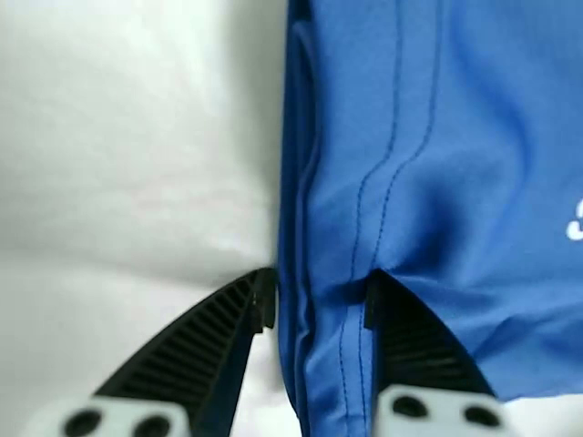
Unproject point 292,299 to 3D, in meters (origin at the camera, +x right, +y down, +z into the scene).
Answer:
(0.001, 0.027, 0.137)

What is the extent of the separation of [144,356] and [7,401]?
98 mm

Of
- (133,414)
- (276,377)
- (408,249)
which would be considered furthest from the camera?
(276,377)

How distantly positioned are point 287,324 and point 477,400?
74 mm

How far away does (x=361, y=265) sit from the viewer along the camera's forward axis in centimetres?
12.5

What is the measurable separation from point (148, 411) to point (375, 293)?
64 millimetres

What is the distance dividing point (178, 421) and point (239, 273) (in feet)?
0.206

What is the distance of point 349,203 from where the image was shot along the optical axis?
11.2 centimetres

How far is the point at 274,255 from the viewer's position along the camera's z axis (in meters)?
0.129

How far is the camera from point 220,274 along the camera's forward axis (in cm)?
13.3

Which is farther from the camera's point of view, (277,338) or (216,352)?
(277,338)

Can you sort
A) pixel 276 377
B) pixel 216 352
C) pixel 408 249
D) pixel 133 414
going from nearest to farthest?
pixel 133 414 → pixel 216 352 → pixel 408 249 → pixel 276 377

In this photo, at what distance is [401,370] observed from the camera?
3.39 inches

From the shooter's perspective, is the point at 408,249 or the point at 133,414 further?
the point at 408,249

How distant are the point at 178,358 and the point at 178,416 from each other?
0.019 meters

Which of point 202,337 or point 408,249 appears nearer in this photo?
point 202,337

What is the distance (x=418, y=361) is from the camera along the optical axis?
0.088 meters

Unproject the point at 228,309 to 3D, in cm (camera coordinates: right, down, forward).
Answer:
(-1.7, 2.4, 10.9)

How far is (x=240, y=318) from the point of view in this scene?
10.6cm

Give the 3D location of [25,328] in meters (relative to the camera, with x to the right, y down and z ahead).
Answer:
(-0.084, 0.035, 0.131)

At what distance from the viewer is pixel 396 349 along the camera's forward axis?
3.62 inches

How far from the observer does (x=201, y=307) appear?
107 mm

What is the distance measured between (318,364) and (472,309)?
5.6 centimetres
